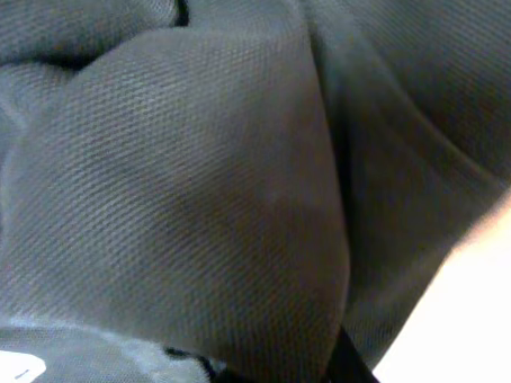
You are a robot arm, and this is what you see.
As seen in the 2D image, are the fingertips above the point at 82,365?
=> Yes.
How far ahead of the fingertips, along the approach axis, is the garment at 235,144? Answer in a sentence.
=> Looking down the gripper's axis, the fingertips are behind the garment at 235,144 by 1.4 centimeters.
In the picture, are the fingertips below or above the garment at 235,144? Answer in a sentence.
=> The fingertips appear below the garment at 235,144 in the picture.
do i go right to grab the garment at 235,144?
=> No.
